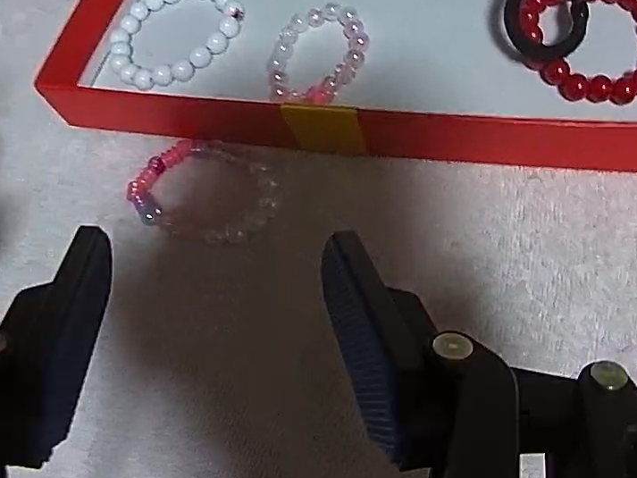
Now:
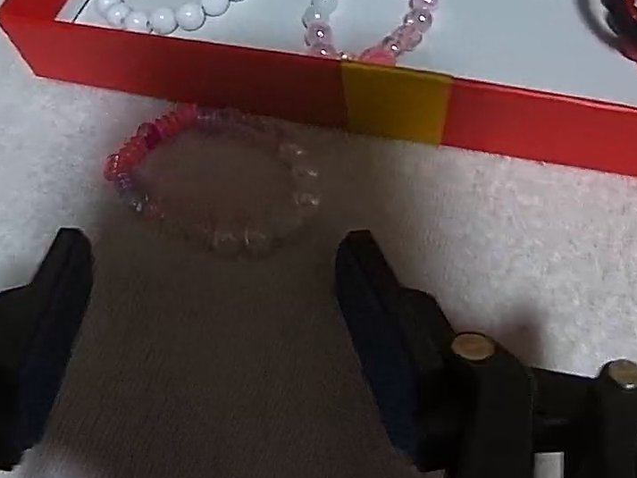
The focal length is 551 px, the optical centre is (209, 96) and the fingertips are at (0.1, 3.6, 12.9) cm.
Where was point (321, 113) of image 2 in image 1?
[277, 140]
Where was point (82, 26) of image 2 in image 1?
[101, 89]
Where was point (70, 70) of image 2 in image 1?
[94, 120]
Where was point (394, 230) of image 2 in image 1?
[334, 221]
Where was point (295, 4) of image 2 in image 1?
[261, 54]
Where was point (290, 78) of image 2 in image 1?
[250, 119]
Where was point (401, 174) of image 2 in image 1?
[339, 180]
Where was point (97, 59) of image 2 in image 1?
[115, 112]
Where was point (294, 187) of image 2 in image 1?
[260, 195]
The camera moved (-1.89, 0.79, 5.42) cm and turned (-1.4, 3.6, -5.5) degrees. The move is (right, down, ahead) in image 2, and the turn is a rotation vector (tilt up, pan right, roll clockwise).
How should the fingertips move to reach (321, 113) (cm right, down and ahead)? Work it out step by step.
Same point in image 1: (277, 140)
Lens distortion: small
With the camera's turn undone = (277, 140) rotated by (1.4, -3.6, 5.5) degrees = (238, 131)
Disparity in x = 238 − 321 = -83 px
Pixels from centre = 238 − 209 = 29 px
Depth = (focal length × move right − pixels from centre × move ahead) / disparity = (551 × (-1.89) − 29 × 5.42) / (-83) = (-1041.39 − 157.18) / (-83) = -1198.57 / (-83) = 14.4 cm
Right of the camera = (x − centre x) × depth / focal length = (321 − 209) × 14.4 / 551 = 2.9 cm
Down from the camera = (y − centre y) × depth / focal length = (113 − 96) × 14.4 / 551 = 0.4 cm
Offset = (right, down, depth) − fingertips = (2.9, 0.4, 14.4) − (0.1, 3.6, 12.9) = (2.8, -3.2, 1.5) cm
Would closing now pinch that exact spot? no
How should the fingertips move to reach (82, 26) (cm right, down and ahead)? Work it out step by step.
Same point in image 1: (101, 89)
Lens distortion: small
With the camera's turn undone = (101, 89) rotated by (1.4, -3.6, 5.5) degrees = (66, 63)
Disparity in y = 63 − 26 = 37 px
Pixels from centre = 63 − 96 = -33 px
Depth = (focal length × move down − pixels from centre × move ahead) / disparity = (551 × 0.79 − (-33) × 5.42) / 37 = (435.29 − (-178.86)) / 37 = 614.15 / 37 = 16.6 cm
Right of the camera = (x − centre x) × depth / focal length = (82 − 209) × 16.6 / 551 = -3.8 cm
Down from the camera = (y − centre y) × depth / focal length = (26 − 96) × 16.6 / 551 = -2.1 cm
Offset = (right, down, depth) − fingertips = (-3.8, -2.1, 16.6) − (0.1, 3.6, 12.9) = (-3.9, -5.7, 3.7) cm
Would closing now pinch that exact spot? no
